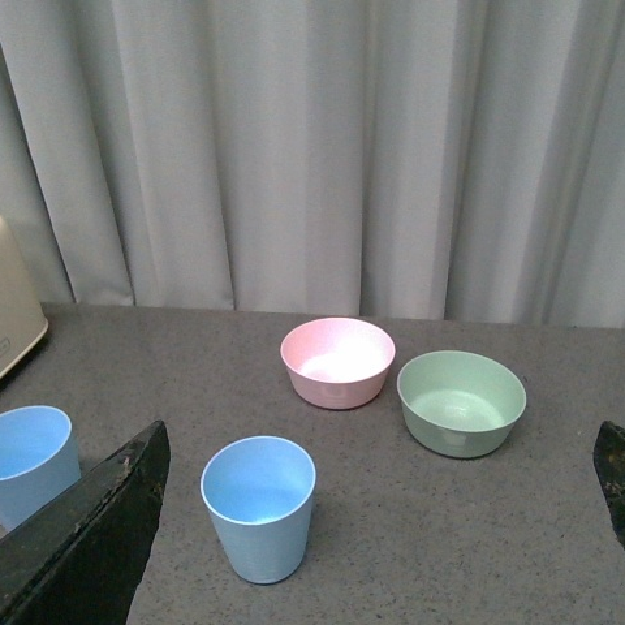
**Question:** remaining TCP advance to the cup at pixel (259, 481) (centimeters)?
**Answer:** 20.6cm

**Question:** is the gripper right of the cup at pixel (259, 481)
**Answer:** yes

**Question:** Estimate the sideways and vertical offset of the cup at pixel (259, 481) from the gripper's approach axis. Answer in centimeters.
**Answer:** left 6.2cm and down 23.8cm

